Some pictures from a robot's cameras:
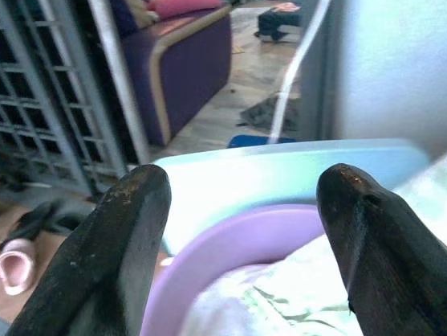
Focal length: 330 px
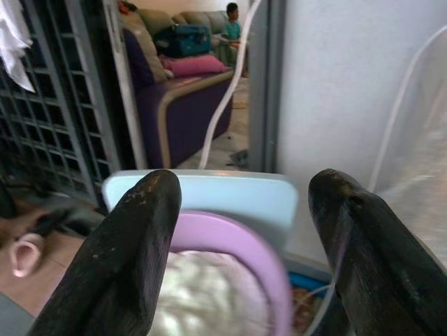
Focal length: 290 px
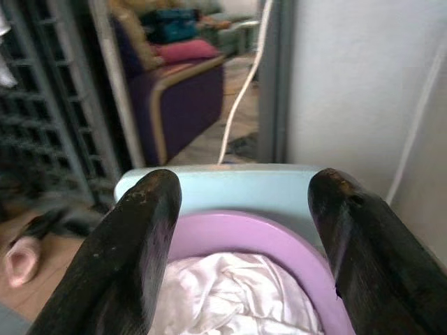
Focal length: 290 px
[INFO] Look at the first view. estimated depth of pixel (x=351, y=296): 8.3 cm
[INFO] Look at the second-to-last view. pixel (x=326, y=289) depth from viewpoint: 92.3 cm
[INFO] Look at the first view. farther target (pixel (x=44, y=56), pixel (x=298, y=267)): pixel (x=44, y=56)
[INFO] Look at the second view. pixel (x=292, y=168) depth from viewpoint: 86.5 cm
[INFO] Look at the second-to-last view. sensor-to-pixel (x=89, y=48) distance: 100.6 cm
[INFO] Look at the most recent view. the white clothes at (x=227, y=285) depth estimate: 37.9 cm
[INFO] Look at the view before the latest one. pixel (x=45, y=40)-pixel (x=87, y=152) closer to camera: pixel (x=45, y=40)
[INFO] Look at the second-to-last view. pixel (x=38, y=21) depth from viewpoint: 98.6 cm
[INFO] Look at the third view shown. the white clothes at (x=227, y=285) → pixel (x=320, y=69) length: 55.3 cm
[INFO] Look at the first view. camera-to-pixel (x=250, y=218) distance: 39.8 cm
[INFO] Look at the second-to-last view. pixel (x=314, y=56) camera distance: 69.4 cm
